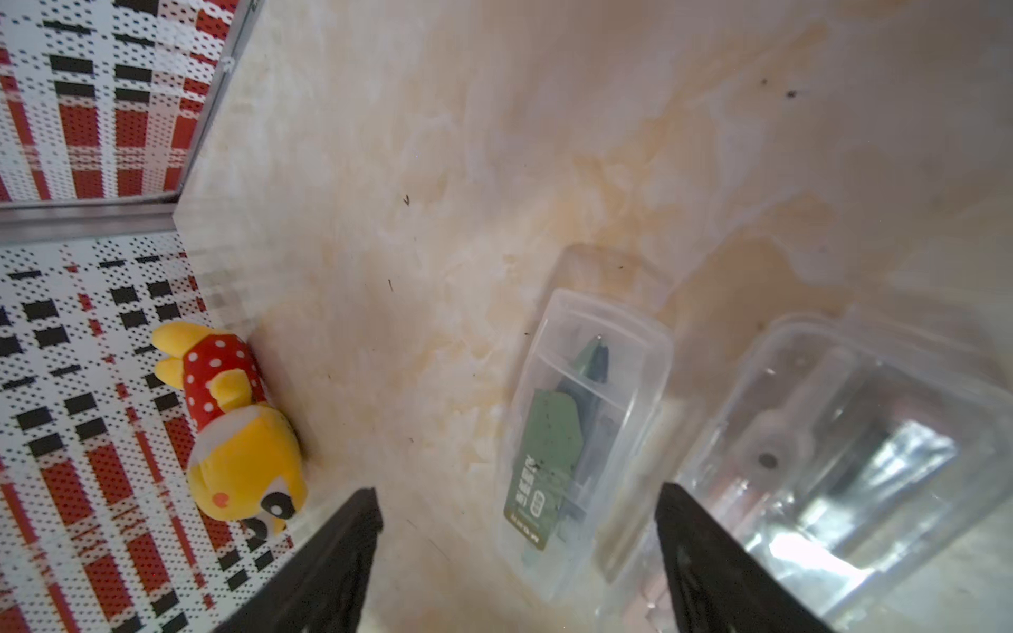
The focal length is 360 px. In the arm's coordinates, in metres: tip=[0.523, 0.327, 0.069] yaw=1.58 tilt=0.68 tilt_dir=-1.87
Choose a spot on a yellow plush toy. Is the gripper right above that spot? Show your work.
Yellow plush toy: pixel (244, 469)
Going straight down, the gripper lands at: (586, 433)
Gap right in the image ≈ -0.292 m
Gap up in the image ≈ -0.130 m
Image right, in the arm's axes = (cos(yaw), sin(yaw)) = (cos(1.58), sin(1.58)) = (-0.009, 1.000)
Image up, in the arm's axes = (-sin(yaw), cos(yaw)) = (-1.000, -0.009)
Move = gap right × image right + gap up × image up = -0.292 × (-0.009, 1.000) + (-0.130) × (-1.000, -0.009) = (0.133, -0.291) m
New position = tip + move = (0.523, 0.327) + (0.133, -0.291) = (0.656, 0.036) m
Distance to move = √(0.133² + (-0.291)²) = 0.320 m
Lined up (within 0.02 m)? 0.320 ≥ 0.02, so no
